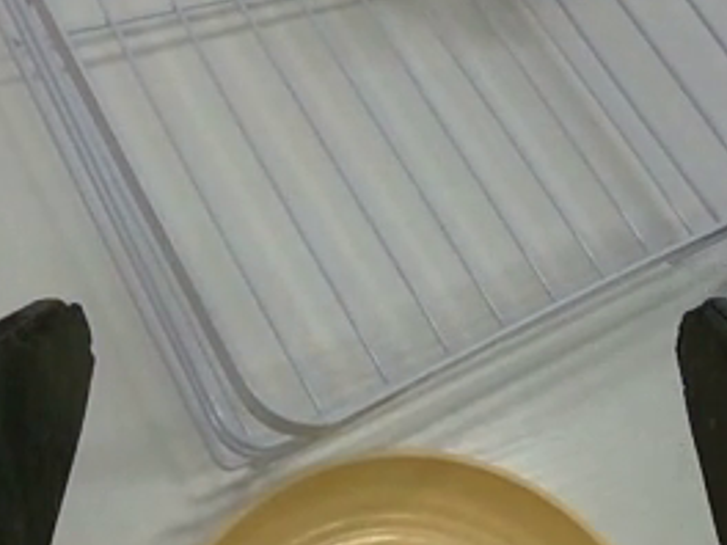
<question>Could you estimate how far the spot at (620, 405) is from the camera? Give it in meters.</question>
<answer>0.470 meters, roughly.</answer>
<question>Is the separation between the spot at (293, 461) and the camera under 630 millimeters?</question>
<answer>Yes</answer>
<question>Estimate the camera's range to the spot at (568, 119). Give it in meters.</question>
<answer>I'd say 0.540 meters.</answer>
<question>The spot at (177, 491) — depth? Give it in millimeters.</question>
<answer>Maybe 393 millimeters.</answer>
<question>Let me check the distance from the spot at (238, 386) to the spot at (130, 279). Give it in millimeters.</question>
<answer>The distance is about 74 millimeters.</answer>
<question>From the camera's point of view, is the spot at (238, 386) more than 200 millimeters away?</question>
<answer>Yes</answer>
